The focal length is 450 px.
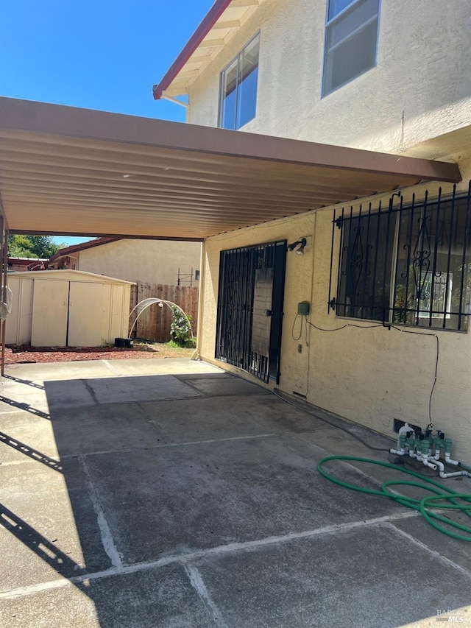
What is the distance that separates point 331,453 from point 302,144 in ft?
10.1

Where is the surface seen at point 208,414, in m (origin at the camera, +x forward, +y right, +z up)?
(6.04, -0.36, -1.35)

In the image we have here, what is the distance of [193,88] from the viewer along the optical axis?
10789 millimetres

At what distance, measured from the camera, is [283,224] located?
24.5 feet

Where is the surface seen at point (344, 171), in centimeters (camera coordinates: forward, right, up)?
(441, 108, 140)

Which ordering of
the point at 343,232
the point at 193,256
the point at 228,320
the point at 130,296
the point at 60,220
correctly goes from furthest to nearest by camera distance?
the point at 193,256, the point at 130,296, the point at 228,320, the point at 60,220, the point at 343,232

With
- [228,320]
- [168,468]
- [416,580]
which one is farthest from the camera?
[228,320]

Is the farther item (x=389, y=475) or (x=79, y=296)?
(x=79, y=296)

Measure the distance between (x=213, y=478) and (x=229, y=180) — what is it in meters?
3.09

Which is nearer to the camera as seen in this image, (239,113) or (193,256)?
(239,113)

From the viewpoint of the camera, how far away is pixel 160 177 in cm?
484

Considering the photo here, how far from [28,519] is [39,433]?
78.7 inches

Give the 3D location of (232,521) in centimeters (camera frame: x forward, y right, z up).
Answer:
(317, -2, -147)

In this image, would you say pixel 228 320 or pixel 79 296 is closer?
pixel 228 320

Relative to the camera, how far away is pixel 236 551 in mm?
2803

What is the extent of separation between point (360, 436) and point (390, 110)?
12.0 feet

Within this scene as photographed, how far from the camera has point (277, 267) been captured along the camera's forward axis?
7535 mm

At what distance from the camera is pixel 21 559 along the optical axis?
2.64m

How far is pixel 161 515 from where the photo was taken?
3.21 m

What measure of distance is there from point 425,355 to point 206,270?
7.04m

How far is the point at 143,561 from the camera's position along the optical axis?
265 cm

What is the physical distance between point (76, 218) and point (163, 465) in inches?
199

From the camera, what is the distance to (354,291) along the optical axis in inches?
229
